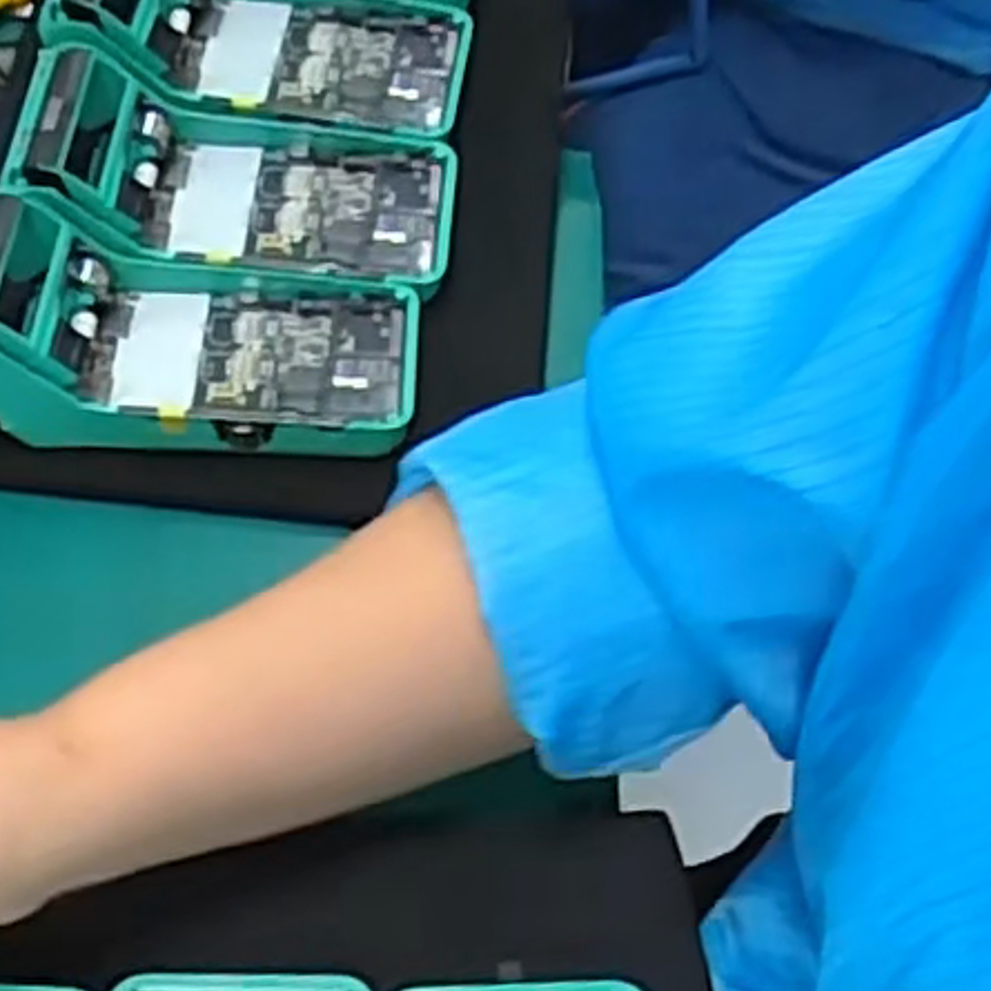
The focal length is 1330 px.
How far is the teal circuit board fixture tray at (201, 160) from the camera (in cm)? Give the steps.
Endpoints: (17, 120), (450, 245)
Physical size: about 18.4 cm
Size in pixels = sqrt((450 - 17)^2 + (245 - 120)^2) = 451 px
Depth = focal length * physical size / size in pixels = 1330 * 18.4 / 451 = 54.3 cm
